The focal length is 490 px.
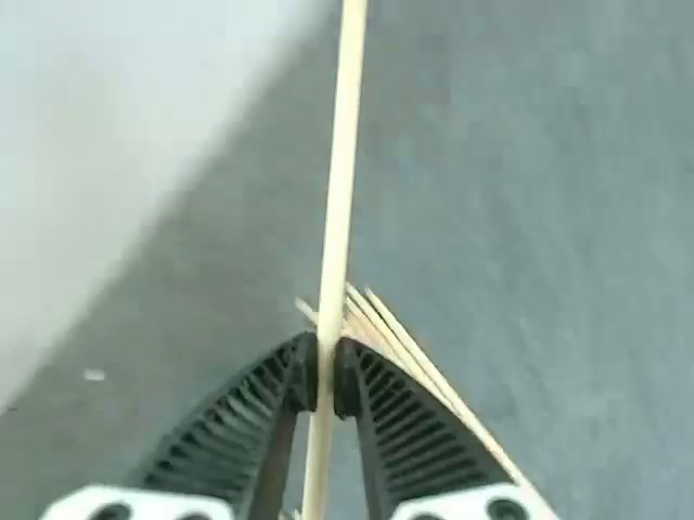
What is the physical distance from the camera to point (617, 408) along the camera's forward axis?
0.22 meters

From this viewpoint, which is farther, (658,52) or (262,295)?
(262,295)

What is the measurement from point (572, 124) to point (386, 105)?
10.3cm

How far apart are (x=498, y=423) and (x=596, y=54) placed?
0.618ft

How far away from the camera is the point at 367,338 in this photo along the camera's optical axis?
10.75 inches

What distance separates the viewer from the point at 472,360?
0.829 feet

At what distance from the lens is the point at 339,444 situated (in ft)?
0.91

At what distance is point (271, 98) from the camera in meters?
0.33

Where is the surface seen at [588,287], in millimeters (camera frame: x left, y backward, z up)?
(-108, -233, -13)

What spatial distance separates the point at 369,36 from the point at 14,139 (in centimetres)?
20.4

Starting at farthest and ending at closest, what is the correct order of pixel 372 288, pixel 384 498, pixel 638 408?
pixel 372 288, pixel 638 408, pixel 384 498

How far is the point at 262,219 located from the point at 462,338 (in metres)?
0.15

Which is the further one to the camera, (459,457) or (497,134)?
(497,134)

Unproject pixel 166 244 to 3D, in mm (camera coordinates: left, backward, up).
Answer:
(141, -356, 12)

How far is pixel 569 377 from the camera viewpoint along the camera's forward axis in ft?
0.76

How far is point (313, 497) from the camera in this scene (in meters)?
0.13

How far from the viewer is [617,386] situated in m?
0.22

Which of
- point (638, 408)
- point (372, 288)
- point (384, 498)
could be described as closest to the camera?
point (384, 498)

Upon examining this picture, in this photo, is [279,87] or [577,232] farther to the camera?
[279,87]

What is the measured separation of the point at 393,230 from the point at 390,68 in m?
0.10

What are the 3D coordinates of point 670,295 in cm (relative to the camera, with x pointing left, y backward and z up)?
(-13.8, -21.8, -1.6)

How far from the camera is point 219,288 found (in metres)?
0.33

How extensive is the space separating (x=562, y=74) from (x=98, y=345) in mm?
363
